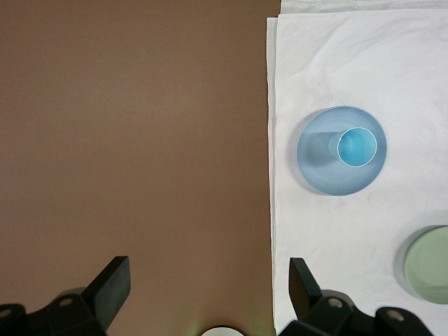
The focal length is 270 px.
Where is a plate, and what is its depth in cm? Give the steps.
Position in the image: (327, 174)
Endpoints: (297, 150), (386, 150)
Size in the image = 386 − 297 = 89 px
True size ≈ 19.3 cm
Depth = focal length × true size ÷ size in the image = 270 × 19.3 ÷ 89 = 58.6 cm
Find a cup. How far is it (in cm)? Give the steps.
Position in the image: (353, 146)
Endpoints: (352, 128), (352, 166)
Size in the image = 166 − 128 = 38 px
True size ≈ 7.8 cm
Depth = focal length × true size ÷ size in the image = 270 × 7.8 ÷ 38 = 55.4 cm
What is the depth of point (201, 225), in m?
0.650
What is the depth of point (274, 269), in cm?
66.0
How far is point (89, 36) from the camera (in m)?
0.584
